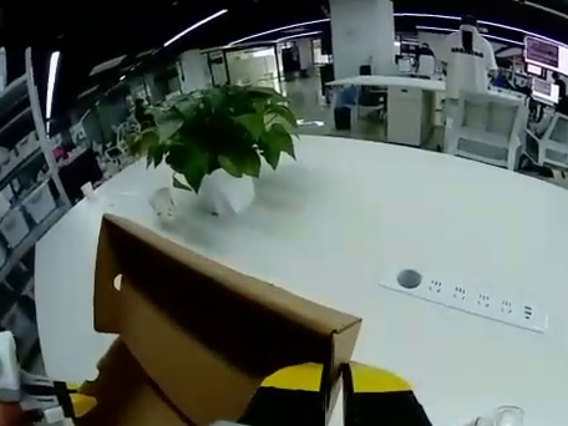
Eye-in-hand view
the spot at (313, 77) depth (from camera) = 5.214 m
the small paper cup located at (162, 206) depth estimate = 0.657 m
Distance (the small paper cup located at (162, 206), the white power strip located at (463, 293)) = 0.707 m
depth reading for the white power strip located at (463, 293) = 0.321 m
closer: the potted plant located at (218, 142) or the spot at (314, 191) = The potted plant located at (218, 142)
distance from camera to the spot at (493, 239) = 0.395 m
